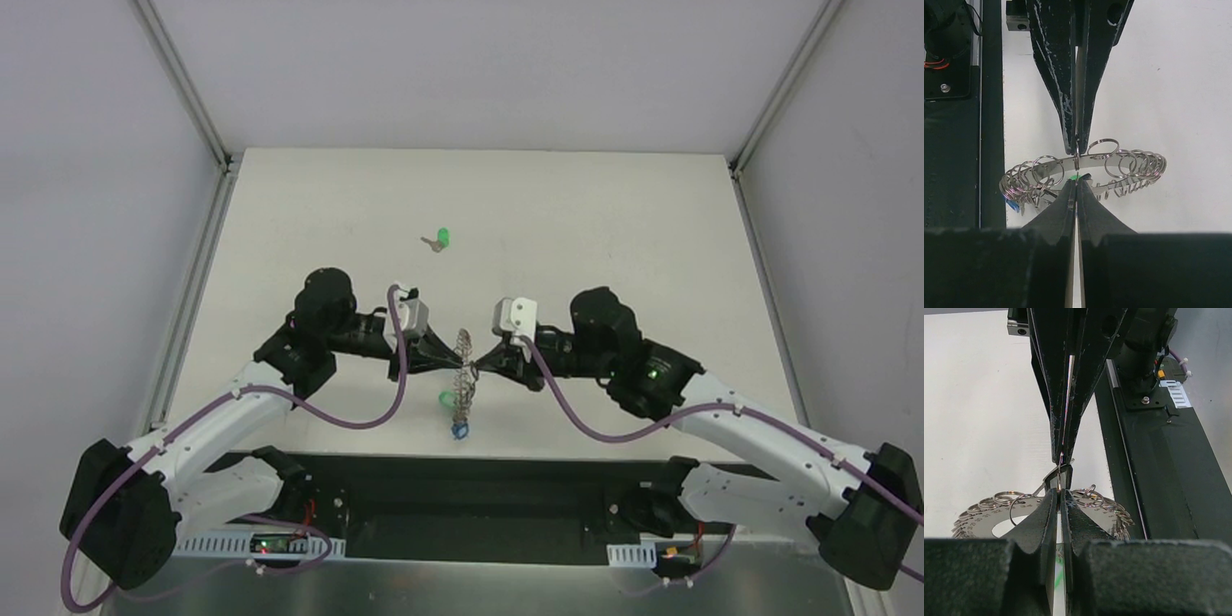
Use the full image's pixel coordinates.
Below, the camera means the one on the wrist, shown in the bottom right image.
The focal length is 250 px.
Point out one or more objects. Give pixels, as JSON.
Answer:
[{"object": "keyring", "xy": [977, 526]}]

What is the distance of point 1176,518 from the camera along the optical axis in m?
0.349

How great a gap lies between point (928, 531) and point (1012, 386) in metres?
0.291

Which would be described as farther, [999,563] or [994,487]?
[994,487]

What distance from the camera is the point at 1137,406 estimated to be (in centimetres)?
44.3

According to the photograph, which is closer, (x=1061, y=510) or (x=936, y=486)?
(x=1061, y=510)

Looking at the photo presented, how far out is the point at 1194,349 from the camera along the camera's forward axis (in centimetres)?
53.9

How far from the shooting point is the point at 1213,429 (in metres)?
0.432

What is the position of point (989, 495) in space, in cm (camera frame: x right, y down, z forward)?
(-12.8, 4.9, 35.6)

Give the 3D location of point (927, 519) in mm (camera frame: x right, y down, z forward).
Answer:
(-210, 81, 333)

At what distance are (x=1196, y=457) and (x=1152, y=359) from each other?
181mm

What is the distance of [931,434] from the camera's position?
40.8 centimetres

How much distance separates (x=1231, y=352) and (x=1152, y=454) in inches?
12.51

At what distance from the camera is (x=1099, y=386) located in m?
0.485

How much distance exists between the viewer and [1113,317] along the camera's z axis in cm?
11.7

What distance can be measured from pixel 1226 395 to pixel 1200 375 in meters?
0.063

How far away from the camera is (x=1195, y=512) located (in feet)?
1.159

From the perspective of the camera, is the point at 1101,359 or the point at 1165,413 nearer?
the point at 1101,359
